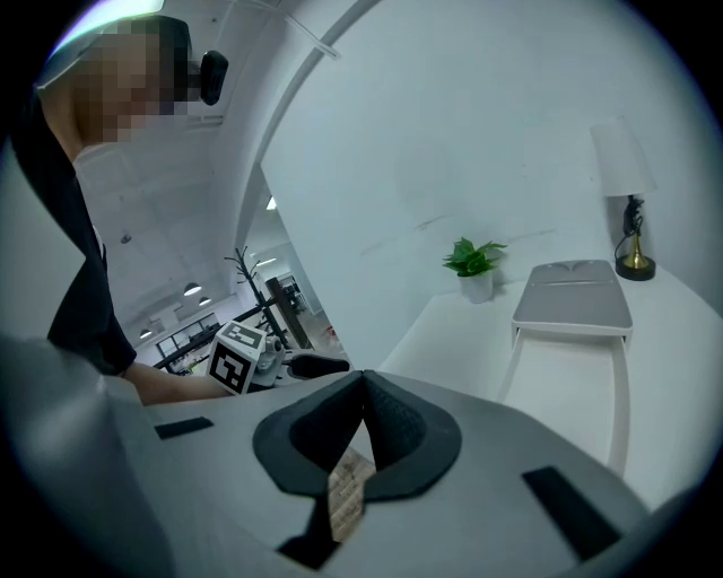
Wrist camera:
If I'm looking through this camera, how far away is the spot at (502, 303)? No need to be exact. ~41 centimeters
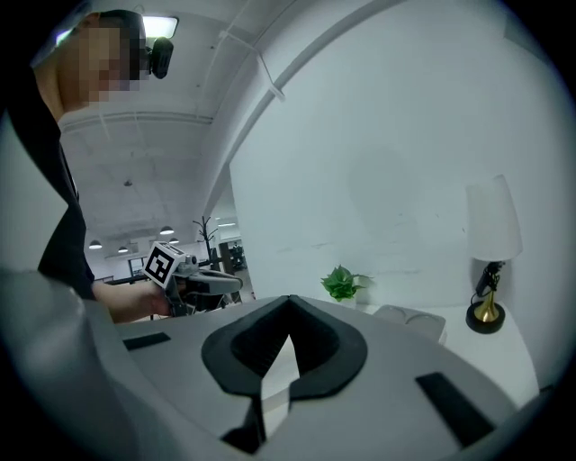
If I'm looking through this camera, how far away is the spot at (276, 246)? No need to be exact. ~94 centimeters
